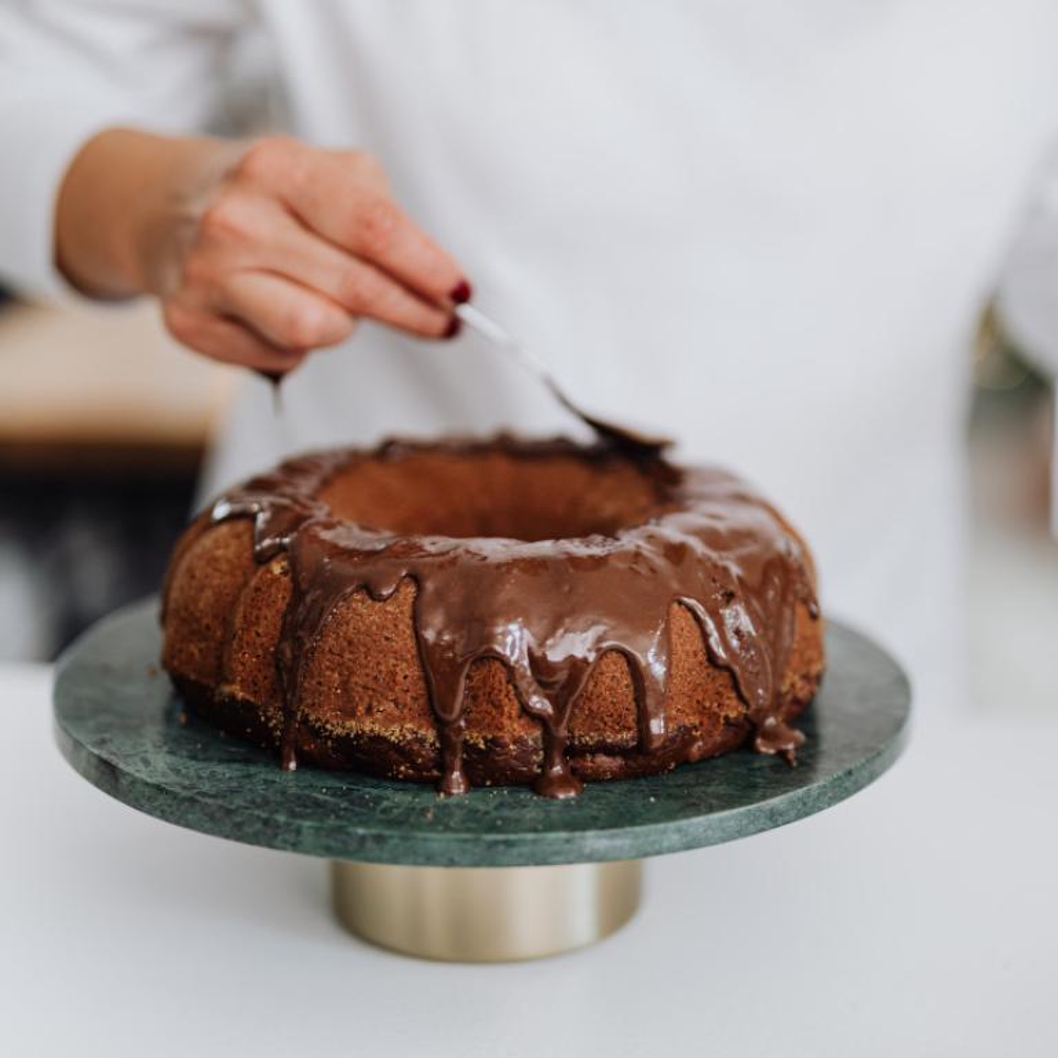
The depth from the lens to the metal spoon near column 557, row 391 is 34.0 inches.
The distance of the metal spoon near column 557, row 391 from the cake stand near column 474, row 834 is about 9.4 inches.
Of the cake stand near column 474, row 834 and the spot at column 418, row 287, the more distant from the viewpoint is the spot at column 418, row 287.
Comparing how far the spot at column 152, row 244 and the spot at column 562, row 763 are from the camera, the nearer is the spot at column 562, row 763.
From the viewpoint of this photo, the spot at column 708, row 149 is 40.3 inches away.
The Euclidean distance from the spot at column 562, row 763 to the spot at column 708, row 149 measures 15.8 inches.
